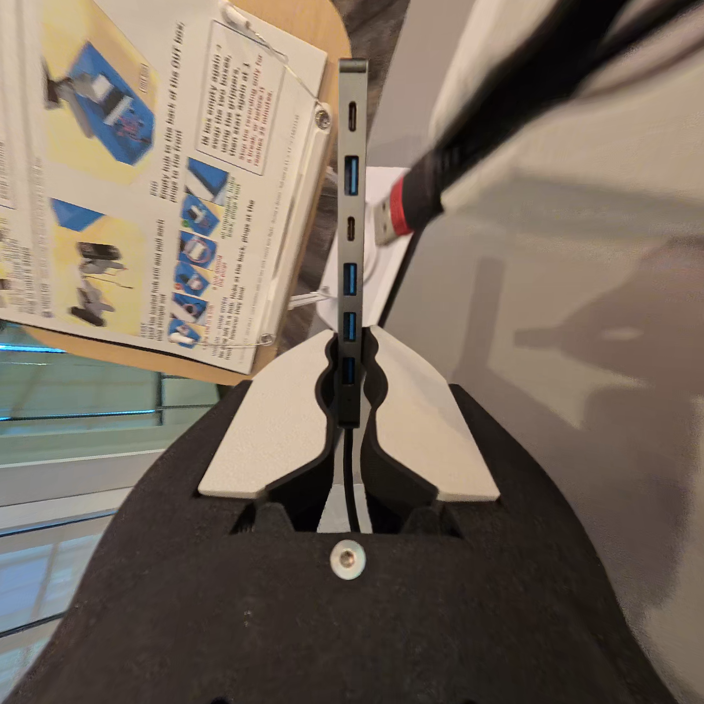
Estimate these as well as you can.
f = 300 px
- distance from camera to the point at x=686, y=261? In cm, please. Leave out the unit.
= 16.2
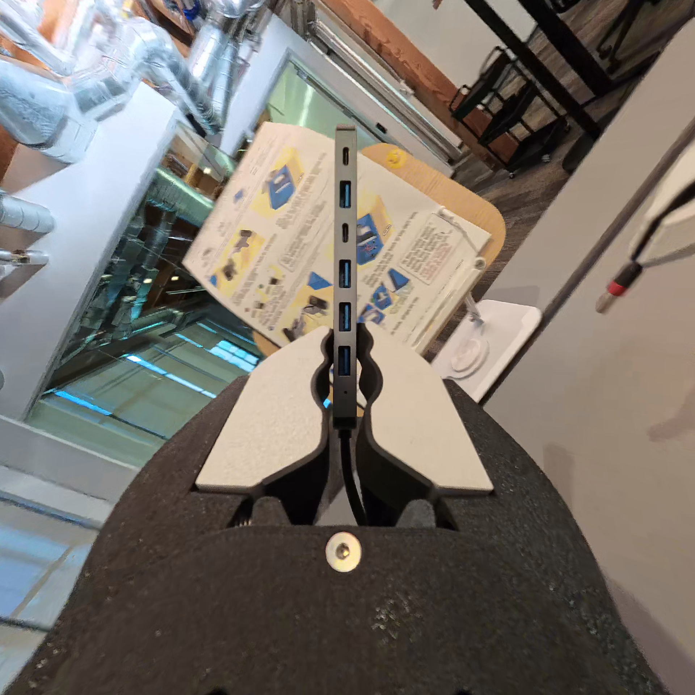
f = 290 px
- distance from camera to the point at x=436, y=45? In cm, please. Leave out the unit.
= 392.7
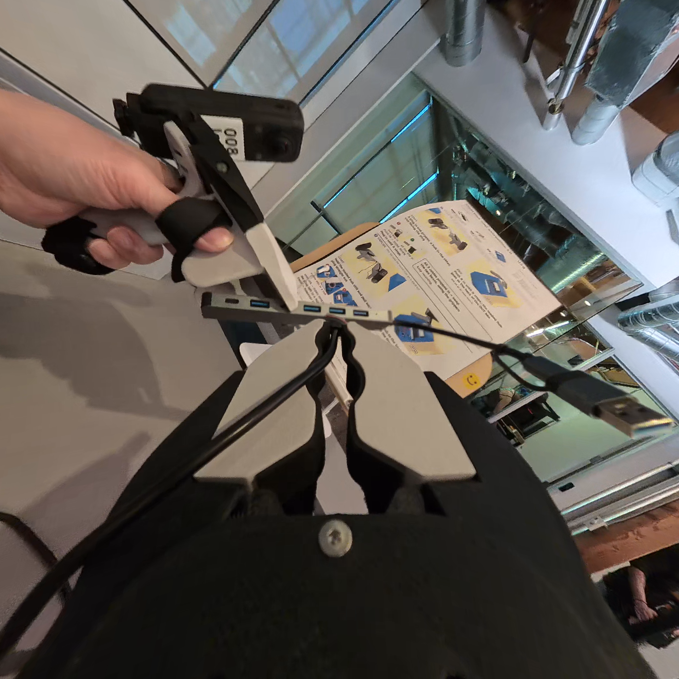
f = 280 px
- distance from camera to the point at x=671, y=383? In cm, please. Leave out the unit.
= 292.4
